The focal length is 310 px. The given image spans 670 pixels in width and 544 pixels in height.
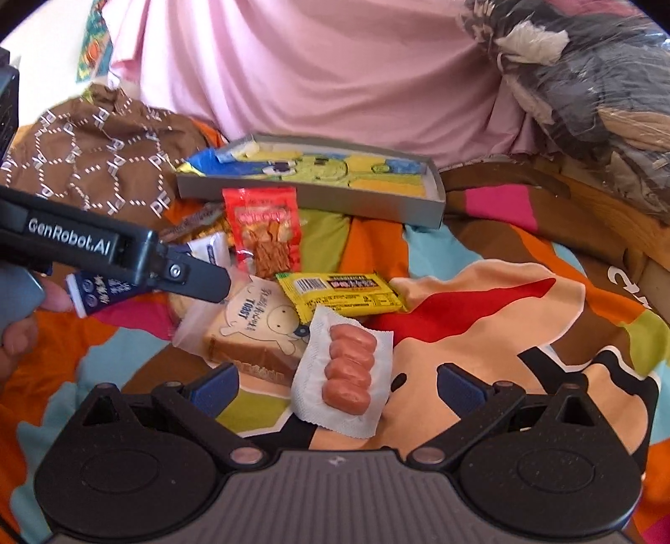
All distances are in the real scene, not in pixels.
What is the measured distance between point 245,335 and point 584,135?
0.489 meters

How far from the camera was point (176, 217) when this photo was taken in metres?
0.390

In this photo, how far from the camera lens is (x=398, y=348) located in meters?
0.228

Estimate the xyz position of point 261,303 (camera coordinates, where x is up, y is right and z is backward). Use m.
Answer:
(-0.011, -0.064, -0.250)

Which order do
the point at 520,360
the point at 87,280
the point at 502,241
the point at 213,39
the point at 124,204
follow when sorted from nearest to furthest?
1. the point at 520,360
2. the point at 87,280
3. the point at 502,241
4. the point at 124,204
5. the point at 213,39

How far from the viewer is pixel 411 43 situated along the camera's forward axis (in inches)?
18.43

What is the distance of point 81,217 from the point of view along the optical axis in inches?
3.22

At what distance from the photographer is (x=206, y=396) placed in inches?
3.73

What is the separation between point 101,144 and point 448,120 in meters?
0.630

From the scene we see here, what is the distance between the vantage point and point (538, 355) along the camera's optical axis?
0.595 feet

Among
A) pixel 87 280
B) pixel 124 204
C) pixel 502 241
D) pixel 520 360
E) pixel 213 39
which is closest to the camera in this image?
pixel 520 360

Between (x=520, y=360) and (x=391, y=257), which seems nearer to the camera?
(x=520, y=360)

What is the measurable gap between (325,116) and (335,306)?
43.9cm

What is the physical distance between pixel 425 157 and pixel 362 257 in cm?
31.0

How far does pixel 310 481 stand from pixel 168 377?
0.609 ft

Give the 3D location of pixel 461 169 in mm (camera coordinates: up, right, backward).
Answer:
(199, 202, -456)

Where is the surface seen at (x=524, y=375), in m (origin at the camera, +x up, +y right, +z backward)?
(-0.056, 0.123, -0.174)

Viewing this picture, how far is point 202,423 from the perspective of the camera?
0.066 m

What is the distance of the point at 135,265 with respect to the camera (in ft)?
0.351

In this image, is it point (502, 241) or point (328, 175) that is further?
point (328, 175)

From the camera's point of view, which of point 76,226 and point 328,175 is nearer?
point 76,226

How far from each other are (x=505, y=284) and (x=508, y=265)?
21mm

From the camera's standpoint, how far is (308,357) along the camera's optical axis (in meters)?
0.199
